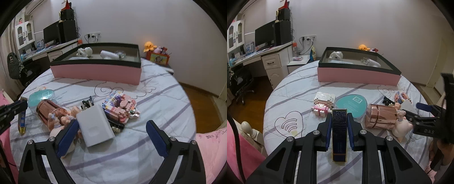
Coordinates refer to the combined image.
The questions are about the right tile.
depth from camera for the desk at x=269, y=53 About 722 millimetres
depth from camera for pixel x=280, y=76 About 951 millimetres
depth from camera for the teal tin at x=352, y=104 About 148 millimetres
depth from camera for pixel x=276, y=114 About 147 millimetres
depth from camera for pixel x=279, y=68 About 870 millimetres
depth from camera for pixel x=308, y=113 About 160 millimetres
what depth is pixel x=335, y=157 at About 93 millimetres
